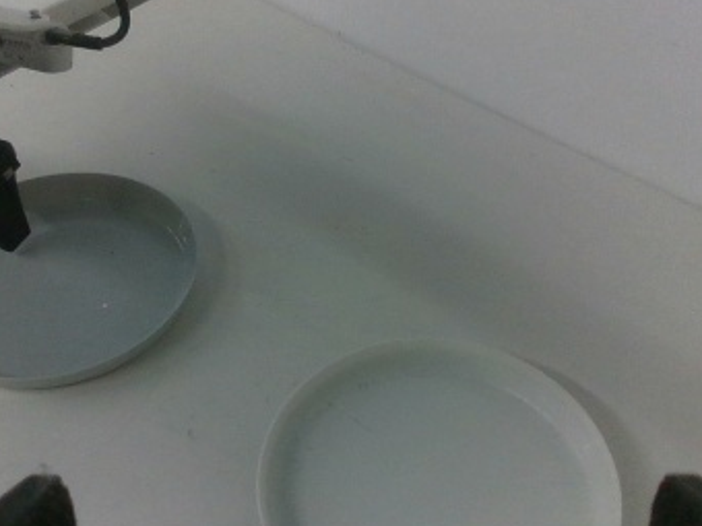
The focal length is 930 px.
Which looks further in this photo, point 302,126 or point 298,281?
point 302,126

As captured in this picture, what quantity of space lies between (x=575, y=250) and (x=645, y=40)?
14.2cm

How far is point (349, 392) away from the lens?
0.538m

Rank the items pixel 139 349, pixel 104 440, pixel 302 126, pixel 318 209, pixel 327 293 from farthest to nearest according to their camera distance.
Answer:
1. pixel 302 126
2. pixel 318 209
3. pixel 327 293
4. pixel 139 349
5. pixel 104 440

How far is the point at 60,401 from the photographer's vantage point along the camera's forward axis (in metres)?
0.532

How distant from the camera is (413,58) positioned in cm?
77.5

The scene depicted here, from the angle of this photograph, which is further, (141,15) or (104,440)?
(141,15)

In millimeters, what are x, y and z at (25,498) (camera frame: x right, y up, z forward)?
(-37, -27, 105)

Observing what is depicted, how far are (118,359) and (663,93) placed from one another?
39.4cm

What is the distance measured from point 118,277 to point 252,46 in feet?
0.983

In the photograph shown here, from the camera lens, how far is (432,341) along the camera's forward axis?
21.89 inches

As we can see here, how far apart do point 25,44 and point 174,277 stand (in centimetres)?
16.9

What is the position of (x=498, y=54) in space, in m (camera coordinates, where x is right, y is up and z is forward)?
(0.110, 0.155, 0.714)

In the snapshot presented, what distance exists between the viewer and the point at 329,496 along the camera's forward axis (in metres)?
0.489

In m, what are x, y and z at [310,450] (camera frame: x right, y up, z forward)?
(-0.022, -0.103, 0.509)

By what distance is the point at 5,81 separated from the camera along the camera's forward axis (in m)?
0.767

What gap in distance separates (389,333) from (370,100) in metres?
0.253

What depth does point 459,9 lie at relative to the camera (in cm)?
71.7

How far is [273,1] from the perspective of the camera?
860 mm

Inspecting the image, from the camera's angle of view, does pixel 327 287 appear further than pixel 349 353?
Yes

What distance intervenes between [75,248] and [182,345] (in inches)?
4.61

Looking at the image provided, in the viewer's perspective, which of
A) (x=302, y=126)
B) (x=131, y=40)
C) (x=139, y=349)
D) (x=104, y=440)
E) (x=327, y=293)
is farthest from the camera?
(x=131, y=40)

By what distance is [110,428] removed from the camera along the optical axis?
52.0 cm
